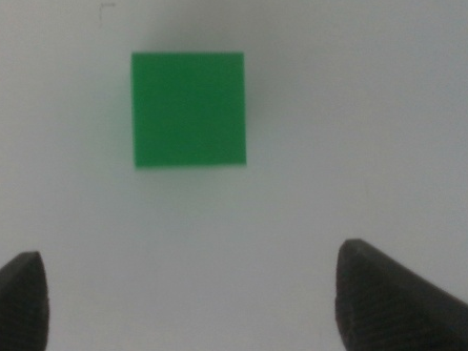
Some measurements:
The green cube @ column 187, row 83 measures 4.7 cm across.
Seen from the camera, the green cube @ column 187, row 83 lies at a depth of 20.1 cm.
